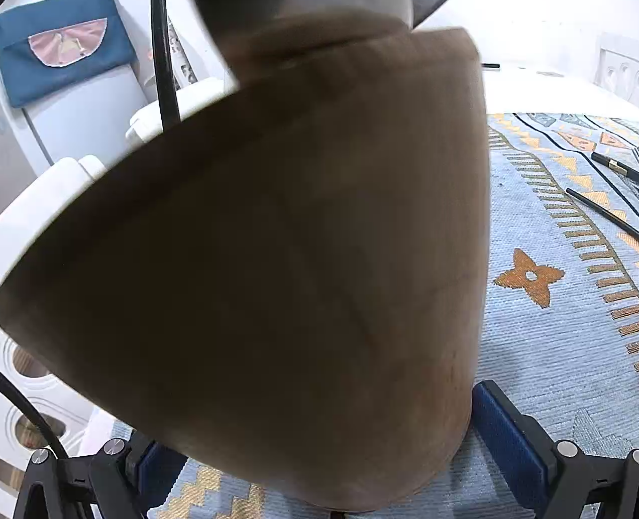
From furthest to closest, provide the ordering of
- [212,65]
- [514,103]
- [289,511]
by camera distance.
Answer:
[212,65], [514,103], [289,511]

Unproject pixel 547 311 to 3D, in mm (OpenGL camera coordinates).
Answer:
(111, -22, -119)

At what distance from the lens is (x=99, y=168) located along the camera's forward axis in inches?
10.95

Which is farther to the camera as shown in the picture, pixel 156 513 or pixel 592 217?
pixel 592 217

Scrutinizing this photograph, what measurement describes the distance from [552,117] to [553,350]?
1.262 feet

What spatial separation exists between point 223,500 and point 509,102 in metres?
0.58

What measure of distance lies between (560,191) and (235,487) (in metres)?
0.28

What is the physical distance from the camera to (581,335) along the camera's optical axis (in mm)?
102

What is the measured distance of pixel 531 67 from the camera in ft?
2.05

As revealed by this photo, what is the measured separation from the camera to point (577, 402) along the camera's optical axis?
0.08m

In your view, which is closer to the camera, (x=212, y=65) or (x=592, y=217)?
(x=592, y=217)

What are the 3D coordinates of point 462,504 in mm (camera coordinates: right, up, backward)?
(51, -87, -75)

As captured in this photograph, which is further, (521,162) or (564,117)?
(564,117)

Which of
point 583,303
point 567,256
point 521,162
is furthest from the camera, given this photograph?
point 521,162

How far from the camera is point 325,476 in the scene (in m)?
0.06

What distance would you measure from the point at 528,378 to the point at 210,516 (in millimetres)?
154

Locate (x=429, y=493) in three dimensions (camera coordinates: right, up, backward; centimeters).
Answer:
(4.0, -8.5, -8.3)

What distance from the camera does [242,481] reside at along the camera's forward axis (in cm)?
10.7

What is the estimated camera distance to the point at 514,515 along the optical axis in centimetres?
6.4

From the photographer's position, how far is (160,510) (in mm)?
100

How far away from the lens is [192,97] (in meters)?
0.50

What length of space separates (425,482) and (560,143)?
1.137 ft

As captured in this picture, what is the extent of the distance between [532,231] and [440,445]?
0.490ft
